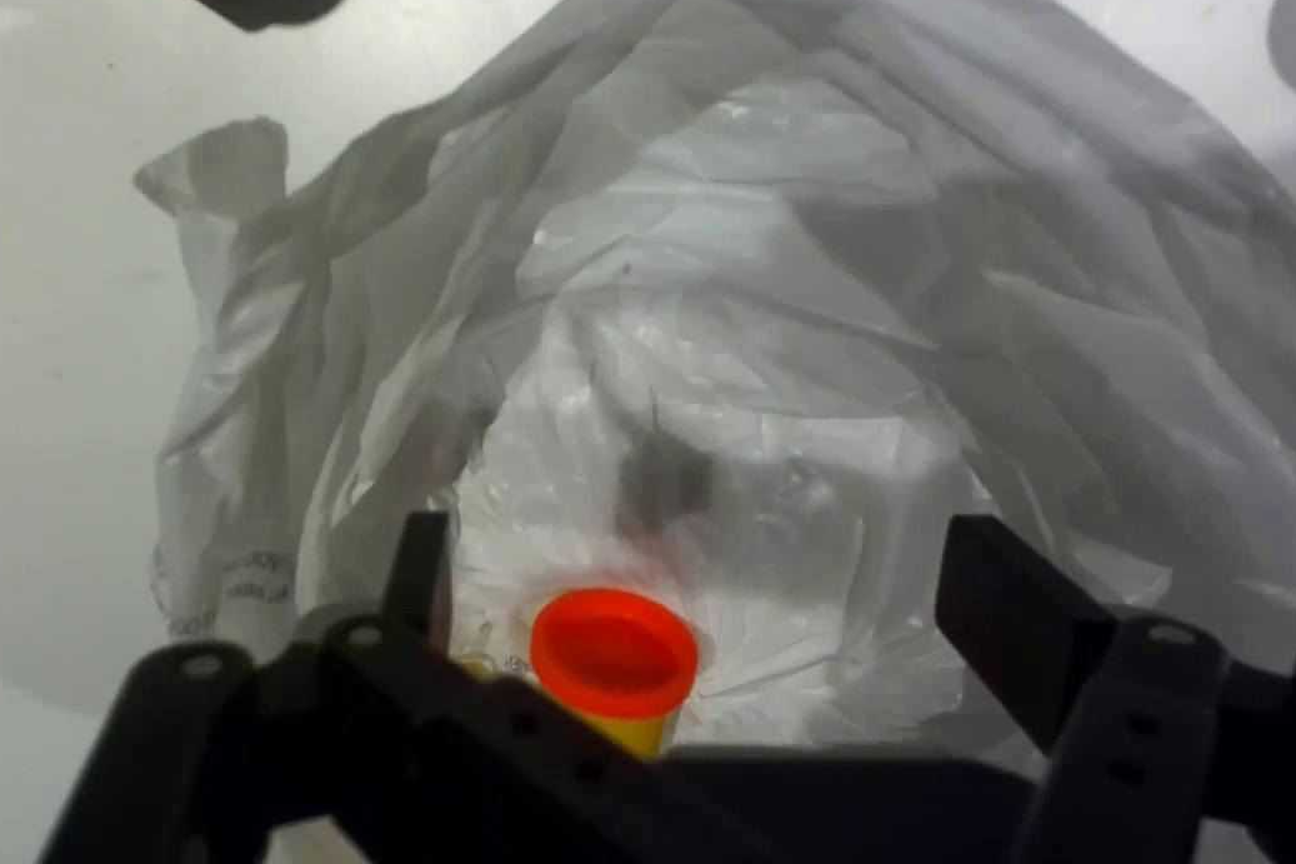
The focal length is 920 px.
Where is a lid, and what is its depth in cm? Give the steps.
Pixel: (614, 652)
Endpoints: (530, 648), (697, 659)
Apparent size = sqrt((697 - 530)^2 + (659 - 648)^2) = 167 px
Physical size: about 5.1 cm
Depth = focal length * physical size / apparent size = 920 * 5.1 / 167 = 28.1 cm
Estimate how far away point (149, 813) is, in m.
0.085
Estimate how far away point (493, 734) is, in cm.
9.0
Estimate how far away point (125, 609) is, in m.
0.337
